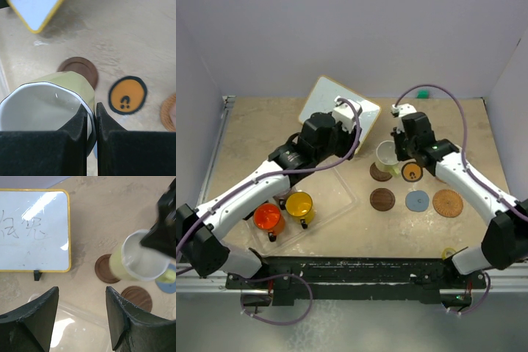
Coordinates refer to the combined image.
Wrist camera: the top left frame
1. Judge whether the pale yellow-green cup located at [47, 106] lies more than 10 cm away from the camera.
yes
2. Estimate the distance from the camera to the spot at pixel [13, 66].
Roughly 32 cm from the viewpoint.
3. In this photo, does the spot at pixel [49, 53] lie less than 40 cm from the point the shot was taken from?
yes
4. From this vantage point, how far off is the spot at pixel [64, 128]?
Somewhere near 8 cm.
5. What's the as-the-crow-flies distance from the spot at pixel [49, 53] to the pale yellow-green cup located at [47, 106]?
About 18 cm, straight-line.
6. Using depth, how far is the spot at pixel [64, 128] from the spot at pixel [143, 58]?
About 28 cm.
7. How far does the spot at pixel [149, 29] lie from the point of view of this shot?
The depth is 31 cm.
